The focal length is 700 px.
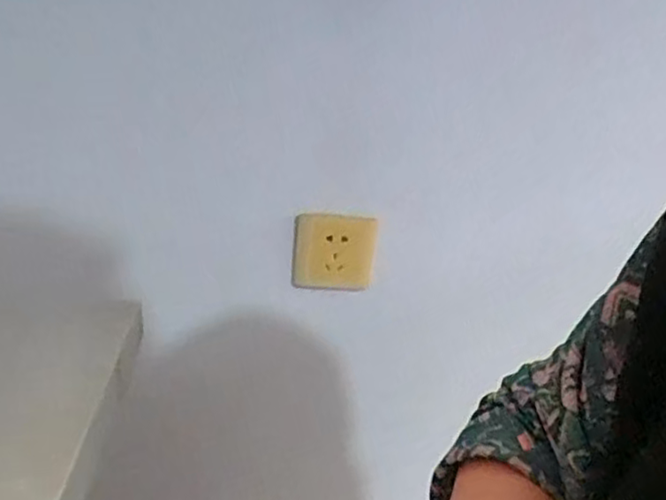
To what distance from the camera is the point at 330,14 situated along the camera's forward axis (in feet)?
1.61

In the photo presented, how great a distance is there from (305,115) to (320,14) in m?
0.13

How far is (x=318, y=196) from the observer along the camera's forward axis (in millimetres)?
736

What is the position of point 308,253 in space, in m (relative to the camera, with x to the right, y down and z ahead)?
(-0.027, 0.004, 0.768)

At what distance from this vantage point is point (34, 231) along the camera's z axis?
671 mm

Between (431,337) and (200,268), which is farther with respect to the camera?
(431,337)

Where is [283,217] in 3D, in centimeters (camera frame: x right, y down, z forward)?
(-5.3, -3.4, 74.1)

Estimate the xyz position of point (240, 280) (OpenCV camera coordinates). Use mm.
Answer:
(-109, 36, 824)

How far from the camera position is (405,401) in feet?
3.07

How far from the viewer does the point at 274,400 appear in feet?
2.78

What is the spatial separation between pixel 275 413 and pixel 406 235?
272mm

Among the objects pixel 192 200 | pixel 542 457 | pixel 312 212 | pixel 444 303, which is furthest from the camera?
pixel 444 303

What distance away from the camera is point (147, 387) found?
753mm

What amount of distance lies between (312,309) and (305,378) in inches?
3.95

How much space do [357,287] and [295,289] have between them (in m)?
0.07

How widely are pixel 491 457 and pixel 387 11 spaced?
0.37 metres

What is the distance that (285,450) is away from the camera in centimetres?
88.9

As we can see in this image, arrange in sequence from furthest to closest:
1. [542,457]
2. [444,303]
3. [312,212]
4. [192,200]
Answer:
[444,303] → [312,212] → [192,200] → [542,457]

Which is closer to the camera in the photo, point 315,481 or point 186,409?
point 186,409

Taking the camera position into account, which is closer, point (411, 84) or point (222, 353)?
point (411, 84)

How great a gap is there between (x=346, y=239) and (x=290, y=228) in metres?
0.06

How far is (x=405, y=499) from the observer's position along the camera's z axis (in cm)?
97.9

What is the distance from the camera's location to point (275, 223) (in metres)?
0.74
